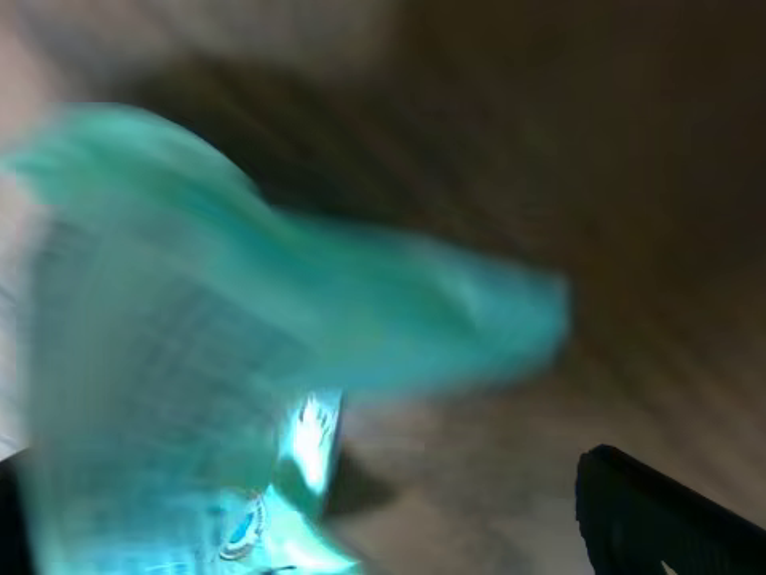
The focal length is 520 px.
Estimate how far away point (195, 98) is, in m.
0.090
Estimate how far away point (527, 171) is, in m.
0.095
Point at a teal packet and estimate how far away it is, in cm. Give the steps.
Location: (224, 310)
Edge pixels: (19, 339), (562, 339)
Size in the image = 562 − 19 = 543 px
Actual size ≈ 11.4 cm
Distance from the camera = focal length × actual size / size in the image = 520 × 11.4 / 543 = 10.9 cm
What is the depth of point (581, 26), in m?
0.085
